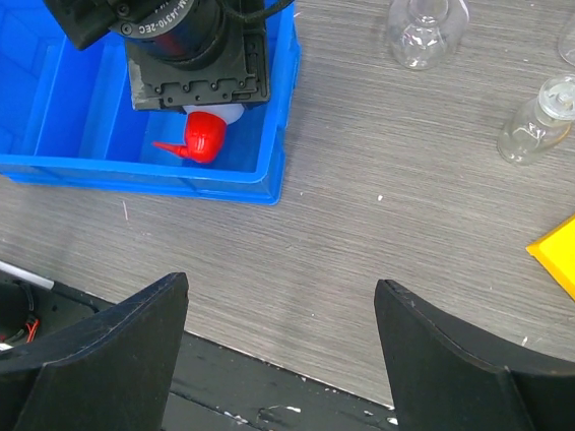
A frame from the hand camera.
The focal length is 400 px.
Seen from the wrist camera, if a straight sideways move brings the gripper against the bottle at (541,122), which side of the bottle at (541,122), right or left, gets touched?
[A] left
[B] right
A
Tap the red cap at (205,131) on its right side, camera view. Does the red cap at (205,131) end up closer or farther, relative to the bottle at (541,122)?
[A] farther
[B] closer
A
